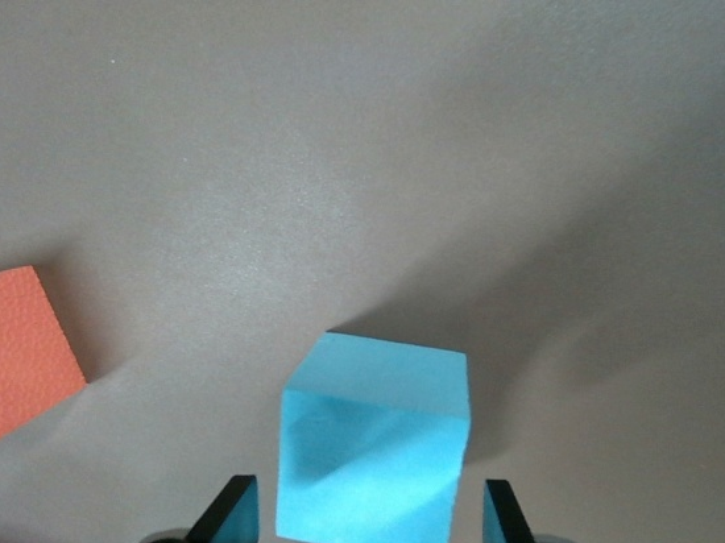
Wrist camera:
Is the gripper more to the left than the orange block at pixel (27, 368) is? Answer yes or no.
no
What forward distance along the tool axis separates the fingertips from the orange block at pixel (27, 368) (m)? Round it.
About 0.05 metres along the axis.
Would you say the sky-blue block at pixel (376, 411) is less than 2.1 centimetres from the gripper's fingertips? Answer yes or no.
no
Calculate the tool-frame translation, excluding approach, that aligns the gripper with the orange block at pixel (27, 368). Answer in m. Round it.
It's 0.14 metres to the left and 0.04 metres up.
